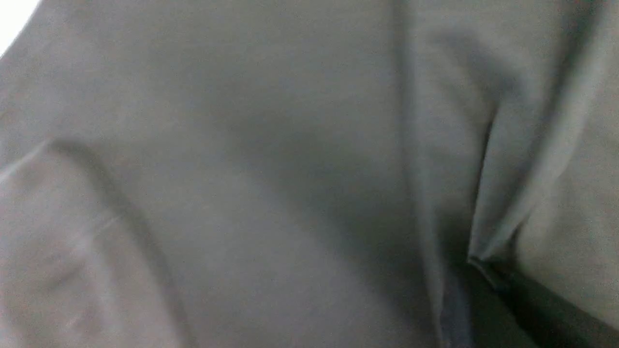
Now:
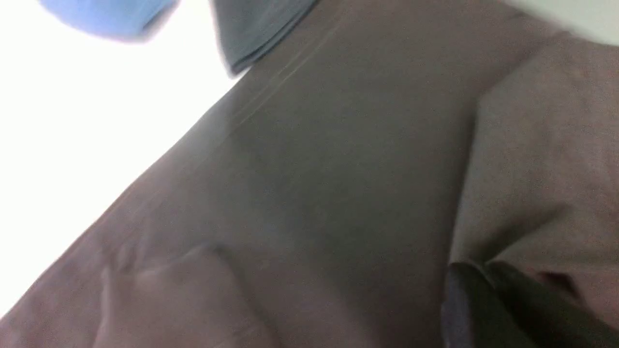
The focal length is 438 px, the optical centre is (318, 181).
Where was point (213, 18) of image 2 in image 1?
out of view
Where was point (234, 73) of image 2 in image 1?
out of view
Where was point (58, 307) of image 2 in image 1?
out of view
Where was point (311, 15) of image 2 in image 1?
out of view
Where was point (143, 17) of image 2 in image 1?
out of view
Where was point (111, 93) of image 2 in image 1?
out of view
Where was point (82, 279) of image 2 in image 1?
out of view
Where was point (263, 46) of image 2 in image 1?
out of view
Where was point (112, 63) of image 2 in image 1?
out of view
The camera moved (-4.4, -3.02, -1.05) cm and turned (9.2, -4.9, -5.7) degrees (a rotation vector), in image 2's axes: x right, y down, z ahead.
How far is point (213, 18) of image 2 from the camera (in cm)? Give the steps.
Match in image 1: out of view, so can't triangulate
Depth by eye ~ 29.3 cm
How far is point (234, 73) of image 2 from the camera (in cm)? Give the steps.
Match in image 1: out of view, so can't triangulate
Depth by eye ~ 27.2 cm
